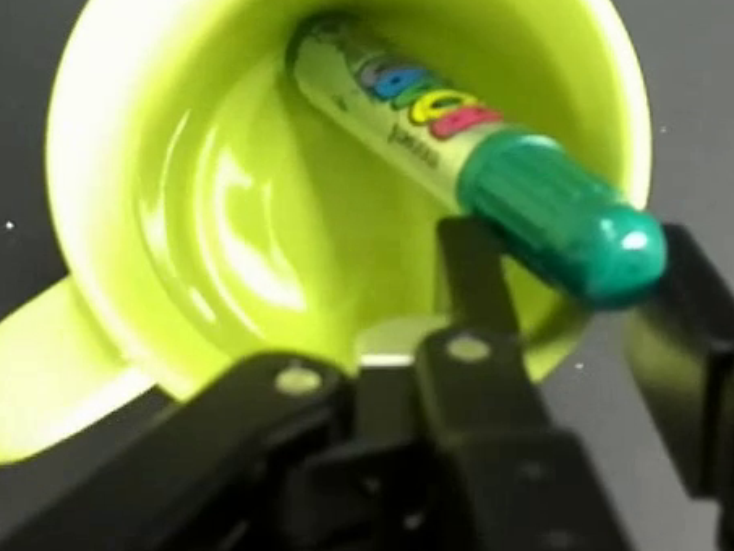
Looking through the camera, the green marker seen at (480, 156) is about 17.1 cm away.
The point at (503, 297) is at a depth of 14.5 cm.
Judging by eye, the point at (368, 446) is 12.1 cm from the camera.
